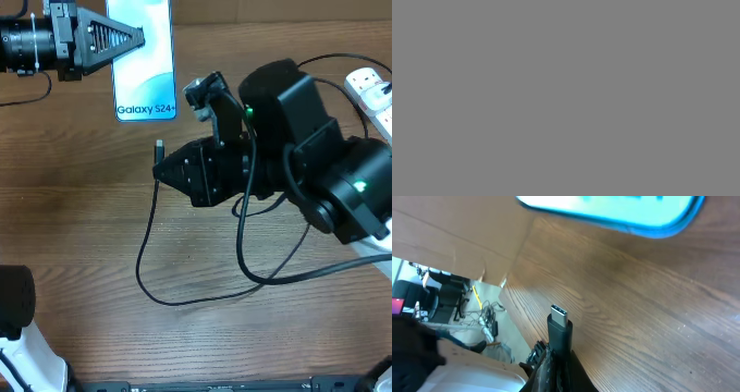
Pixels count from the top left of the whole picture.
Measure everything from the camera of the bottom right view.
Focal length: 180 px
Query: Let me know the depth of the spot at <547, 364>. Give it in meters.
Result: 0.073 m.
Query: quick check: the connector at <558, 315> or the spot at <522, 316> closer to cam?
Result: The connector at <558, 315>.
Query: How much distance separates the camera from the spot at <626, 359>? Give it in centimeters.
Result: 39.5 cm.
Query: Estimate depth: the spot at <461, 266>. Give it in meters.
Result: 0.691 m.
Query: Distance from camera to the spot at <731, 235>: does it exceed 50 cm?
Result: No.
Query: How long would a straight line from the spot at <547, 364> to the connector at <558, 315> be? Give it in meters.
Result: 0.022 m.
